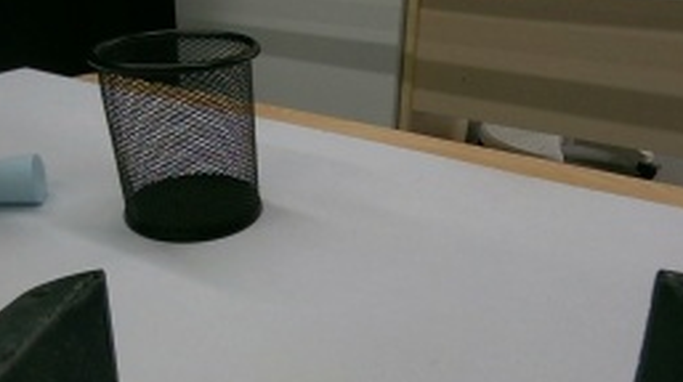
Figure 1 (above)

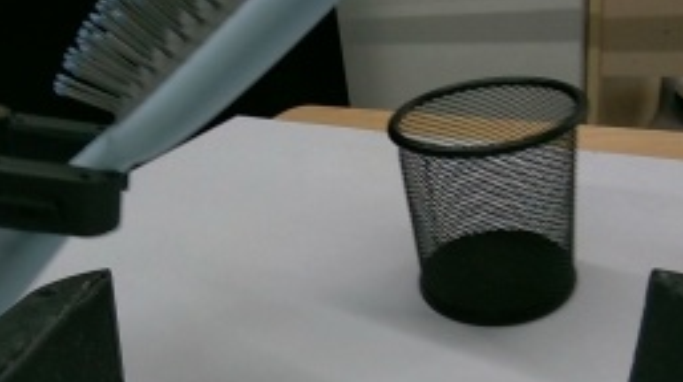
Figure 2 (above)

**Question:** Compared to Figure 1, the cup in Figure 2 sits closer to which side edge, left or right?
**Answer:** right

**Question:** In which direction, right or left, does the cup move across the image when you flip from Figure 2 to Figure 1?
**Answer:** left

